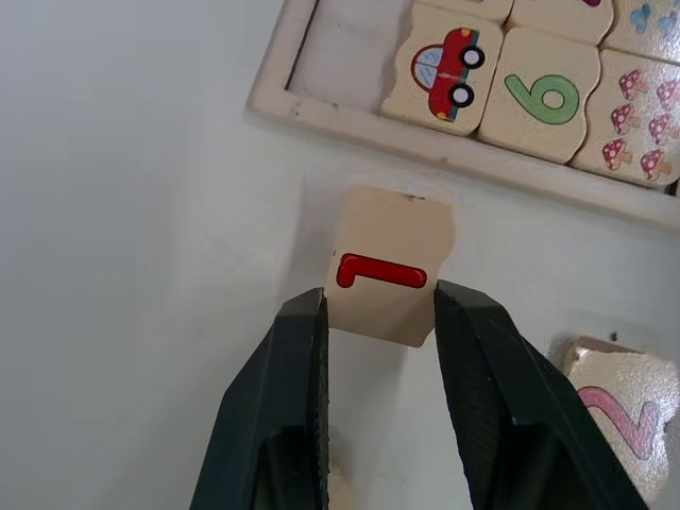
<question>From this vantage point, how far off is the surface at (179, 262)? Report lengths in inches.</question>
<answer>About 4.5 inches.</answer>
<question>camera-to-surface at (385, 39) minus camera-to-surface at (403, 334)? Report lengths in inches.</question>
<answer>About 0.9 inches.</answer>
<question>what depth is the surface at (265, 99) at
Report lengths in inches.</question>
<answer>About 4.7 inches.</answer>
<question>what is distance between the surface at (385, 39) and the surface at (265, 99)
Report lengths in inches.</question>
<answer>About 1.5 inches.</answer>
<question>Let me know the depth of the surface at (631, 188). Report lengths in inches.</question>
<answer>About 4.5 inches.</answer>
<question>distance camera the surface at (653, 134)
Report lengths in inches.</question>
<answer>About 4.5 inches.</answer>
